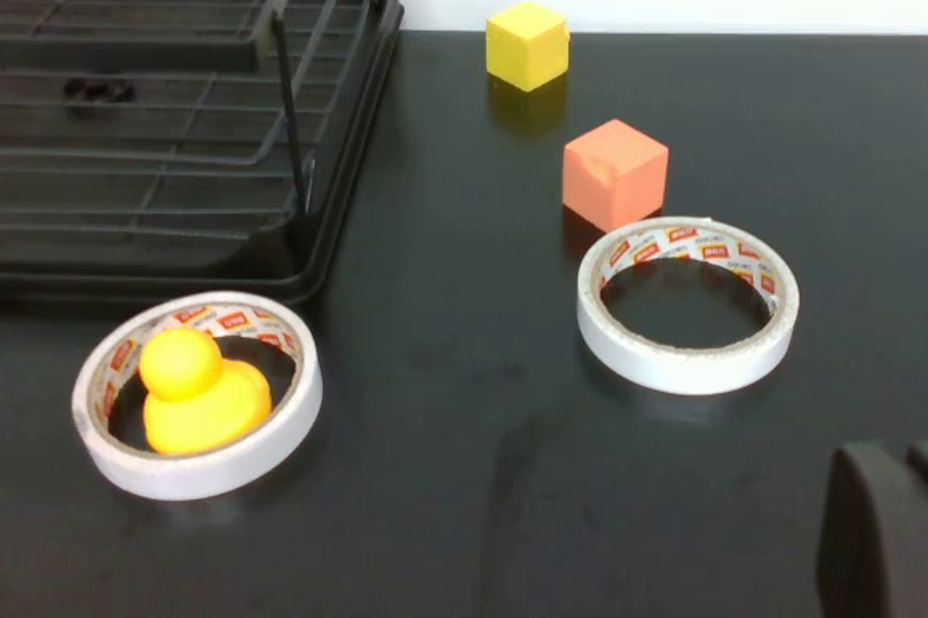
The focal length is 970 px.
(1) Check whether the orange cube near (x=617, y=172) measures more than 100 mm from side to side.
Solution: no
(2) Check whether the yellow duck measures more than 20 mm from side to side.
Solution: yes
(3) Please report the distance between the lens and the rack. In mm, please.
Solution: 561
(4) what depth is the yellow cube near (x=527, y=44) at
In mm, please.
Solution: 603
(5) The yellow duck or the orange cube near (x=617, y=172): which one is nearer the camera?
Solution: yellow duck
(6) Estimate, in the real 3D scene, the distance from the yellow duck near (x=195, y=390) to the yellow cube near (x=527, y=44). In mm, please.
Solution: 314
